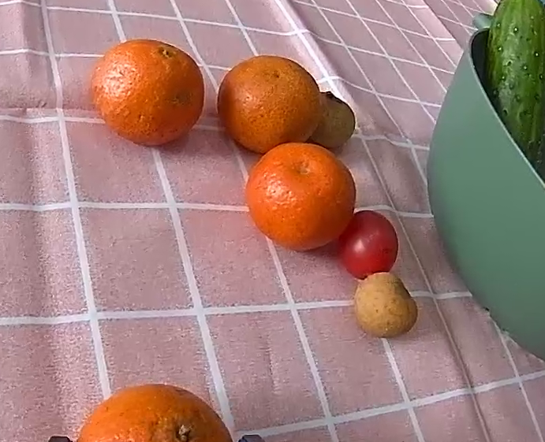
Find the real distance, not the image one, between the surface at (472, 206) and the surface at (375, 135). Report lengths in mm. 84mm
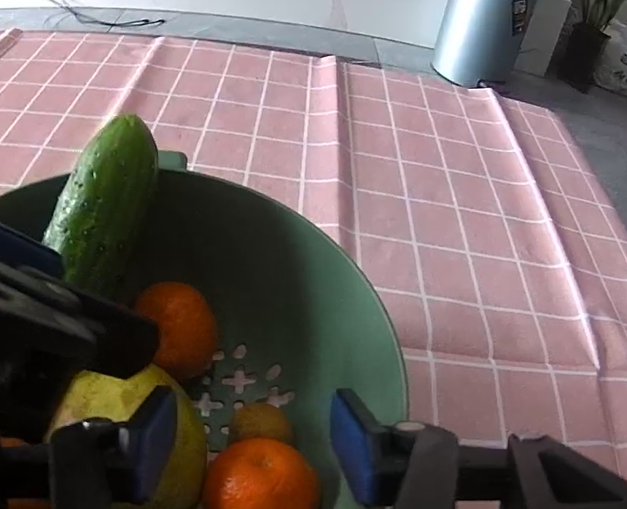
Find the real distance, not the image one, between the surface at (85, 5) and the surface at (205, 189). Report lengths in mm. 1630mm
